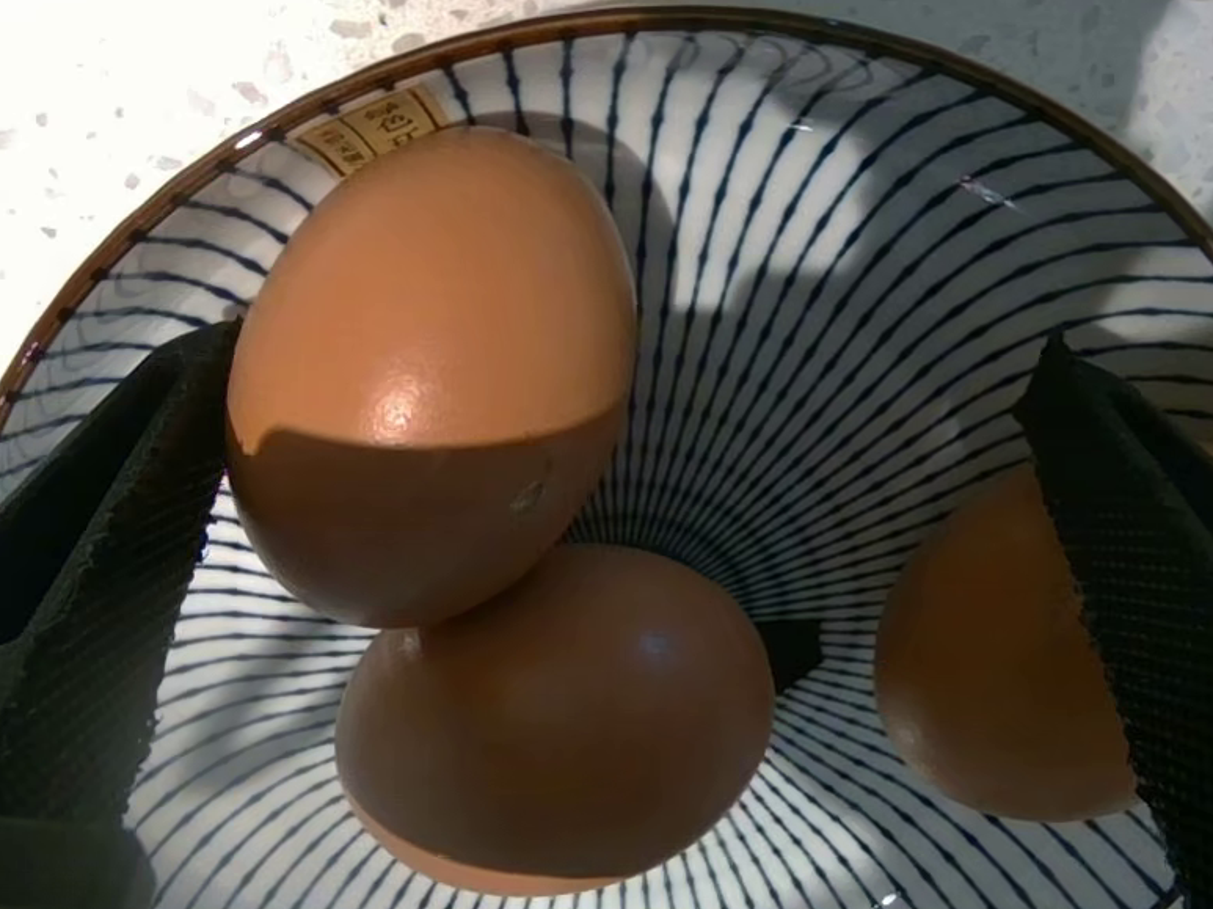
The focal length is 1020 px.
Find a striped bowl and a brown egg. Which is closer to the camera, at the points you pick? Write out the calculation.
Striped bowl: pixel (884, 219), depth ≈ 13.7 cm
Brown egg: pixel (556, 718), depth ≈ 11.6 cm
Depths: 11.6 < 13.7
Closer: brown egg
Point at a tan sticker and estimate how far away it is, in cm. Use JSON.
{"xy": [394, 129], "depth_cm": 12.2}
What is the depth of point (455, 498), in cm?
10.1
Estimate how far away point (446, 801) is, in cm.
11.9
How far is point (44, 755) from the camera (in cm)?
7.5
